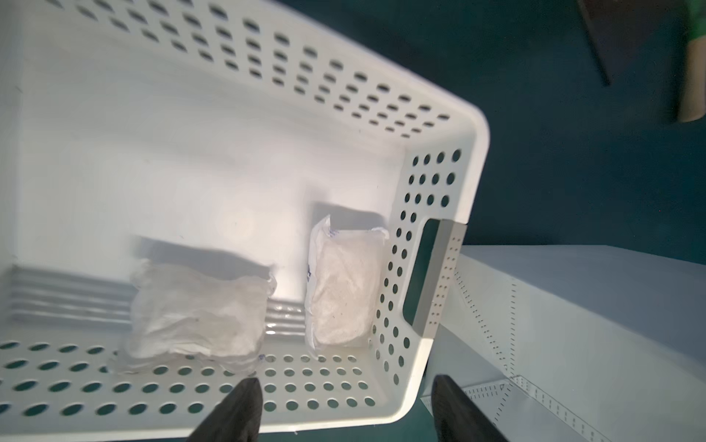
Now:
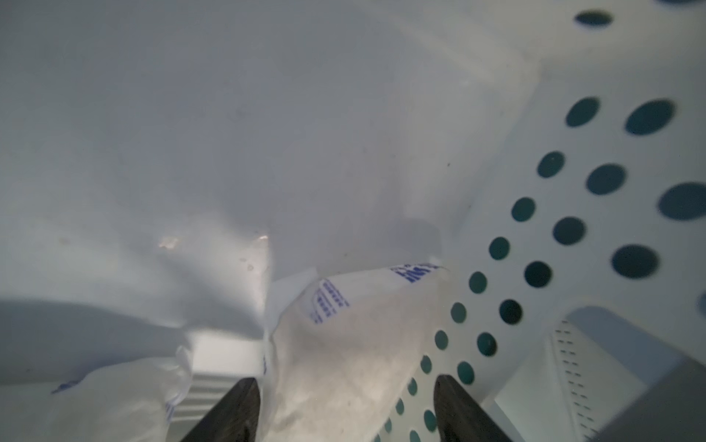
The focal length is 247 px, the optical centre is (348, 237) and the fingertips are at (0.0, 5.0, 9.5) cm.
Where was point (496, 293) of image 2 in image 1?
[404, 232]
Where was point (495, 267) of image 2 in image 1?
[403, 222]
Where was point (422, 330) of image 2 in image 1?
[376, 252]
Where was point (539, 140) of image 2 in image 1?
[407, 172]
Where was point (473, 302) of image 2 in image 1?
[398, 241]
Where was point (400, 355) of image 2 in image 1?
[367, 261]
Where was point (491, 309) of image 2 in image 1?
[403, 239]
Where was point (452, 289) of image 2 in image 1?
[391, 239]
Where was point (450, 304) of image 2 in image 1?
[391, 246]
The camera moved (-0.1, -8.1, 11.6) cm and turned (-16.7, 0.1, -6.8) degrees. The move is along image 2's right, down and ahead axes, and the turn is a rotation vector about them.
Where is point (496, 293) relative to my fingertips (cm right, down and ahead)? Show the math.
In image 1: (404, 232)
Lens distortion: small
With the camera's turn undone = (404, 232) rotated by (16.7, -0.1, 6.8) degrees = (411, 165)
Parallax in y = 165 - 293 = -128 px
Pixels from centre = 165 - 237 = -72 px
Depth = (focal length × move down - pixels from centre × move ahead) / parallax = (247 × (-8.1) - (-72) × 11.6) / (-128) = (-2000.7 - (-835.2)) / (-128) = -1165.5 / (-128) = 9.1 cm
Right of the camera ≈ 5.4 cm
Down from the camera ≈ 1.9 cm
Offset = (right, down, depth) - fingertips = (5.4, 1.9, 9.1) - (0.0, 5.0, 9.5) = (5.4, -3.1, -0.4) cm
Is that point where the fingertips would close? no
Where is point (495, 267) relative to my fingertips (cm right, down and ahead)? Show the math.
In image 1: (403, 222)
Lens distortion: small
With the camera's turn undone = (403, 222) rotated by (16.7, -0.1, 6.8) degrees = (412, 154)
Parallax in y = 154 - 267 = -113 px
Pixels from centre = 154 - 237 = -83 px
Depth = (focal length × move down - pixels from centre × move ahead) / parallax = (247 × (-8.1) - (-83) × 11.6) / (-113) = (-2000.7 - (-962.8)) / (-113) = -1037.9 / (-113) = 9.2 cm
Right of the camera = (x - centre x) × depth / focal length = (495 - 348) × 9.2 / 247 = 5.5 cm
Down from the camera = (y - centre y) × depth / focal length = (267 - 237) × 9.2 / 247 = 1.1 cm
Offset = (right, down, depth) - fingertips = (5.5, 1.1, 9.2) - (0.0, 5.0, 9.5) = (5.5, -3.9, -0.3) cm
Is that point where the fingertips would close? no
